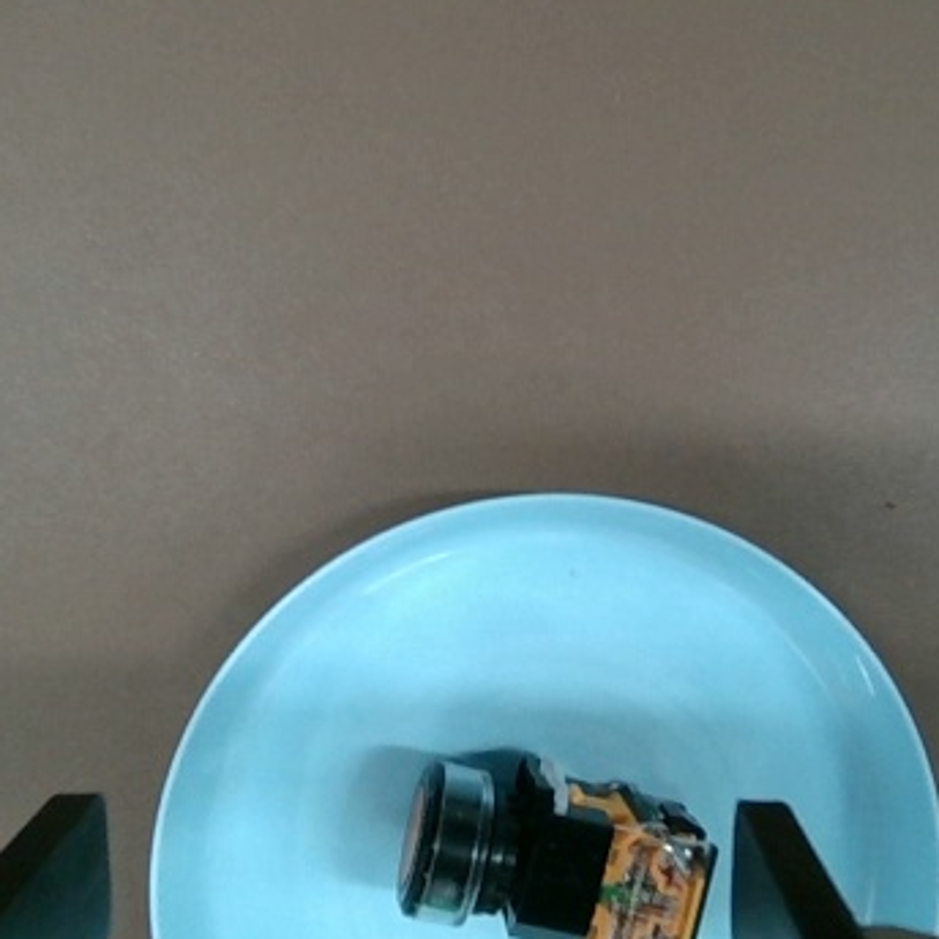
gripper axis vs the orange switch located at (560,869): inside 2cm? nope
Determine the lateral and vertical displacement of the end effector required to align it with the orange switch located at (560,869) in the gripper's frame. right by 2.7cm / down by 3.5cm
